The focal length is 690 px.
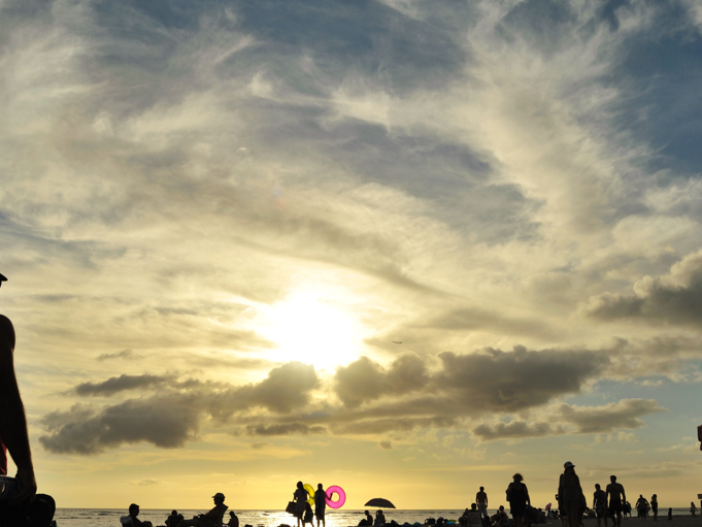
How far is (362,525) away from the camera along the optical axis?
3299 centimetres

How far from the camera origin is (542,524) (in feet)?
109

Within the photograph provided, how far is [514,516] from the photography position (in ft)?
69.6

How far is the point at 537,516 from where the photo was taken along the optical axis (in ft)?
107

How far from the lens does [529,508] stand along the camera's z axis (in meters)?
30.4

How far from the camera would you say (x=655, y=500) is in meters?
44.8

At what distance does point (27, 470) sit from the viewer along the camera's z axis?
8.80ft
